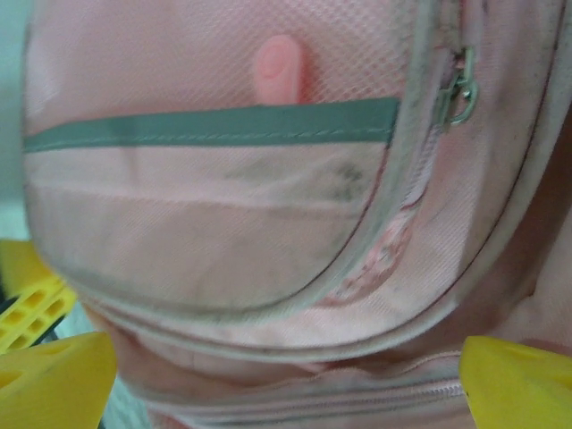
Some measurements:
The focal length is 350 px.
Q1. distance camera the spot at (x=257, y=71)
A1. The depth is 9.3cm.

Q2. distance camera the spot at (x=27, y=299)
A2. The depth is 17.5cm.

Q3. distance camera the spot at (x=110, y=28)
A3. The depth is 13.3cm.

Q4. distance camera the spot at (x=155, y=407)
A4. The depth is 16.8cm.

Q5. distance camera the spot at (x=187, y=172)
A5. The depth is 10.7cm.

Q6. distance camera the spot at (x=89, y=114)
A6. The depth is 14.0cm.

